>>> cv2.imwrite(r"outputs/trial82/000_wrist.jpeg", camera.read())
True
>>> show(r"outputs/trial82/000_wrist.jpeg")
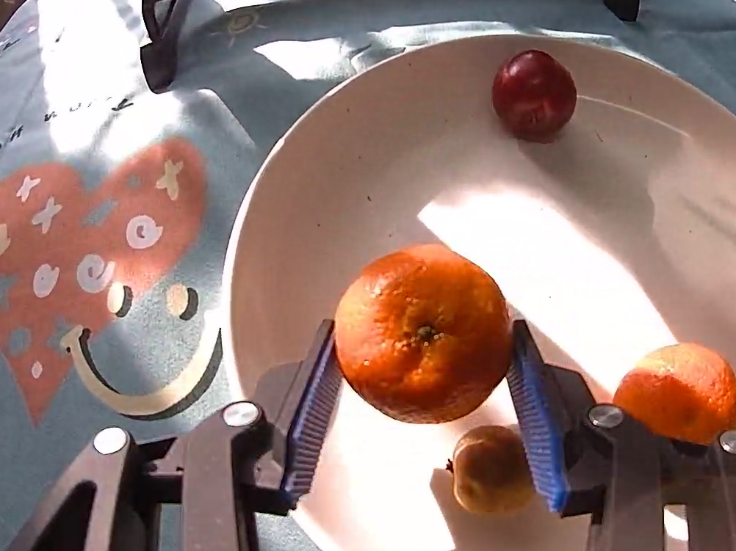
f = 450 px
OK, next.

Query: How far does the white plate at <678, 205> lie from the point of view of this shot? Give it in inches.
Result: 7.7 inches
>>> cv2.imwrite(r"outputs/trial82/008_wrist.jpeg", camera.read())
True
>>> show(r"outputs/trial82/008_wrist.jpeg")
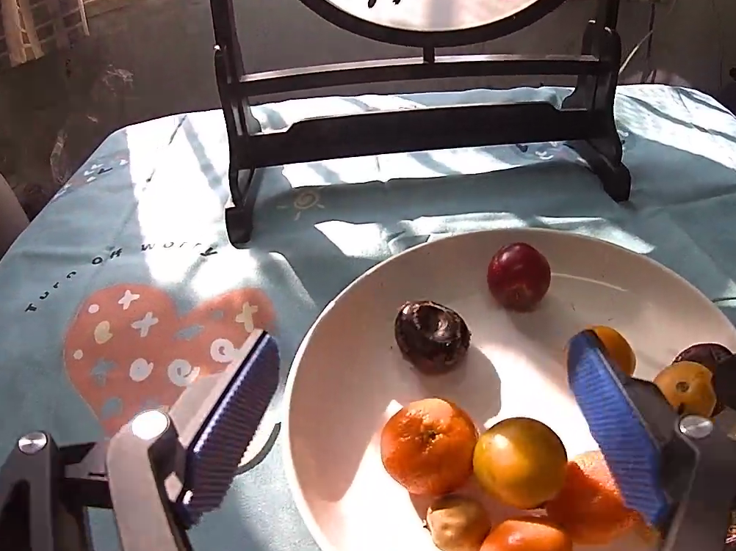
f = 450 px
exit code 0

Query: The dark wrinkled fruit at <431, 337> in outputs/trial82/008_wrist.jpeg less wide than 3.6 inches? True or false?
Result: True
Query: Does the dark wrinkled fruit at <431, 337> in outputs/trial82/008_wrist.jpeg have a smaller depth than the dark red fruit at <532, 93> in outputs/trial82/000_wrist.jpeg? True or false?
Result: False
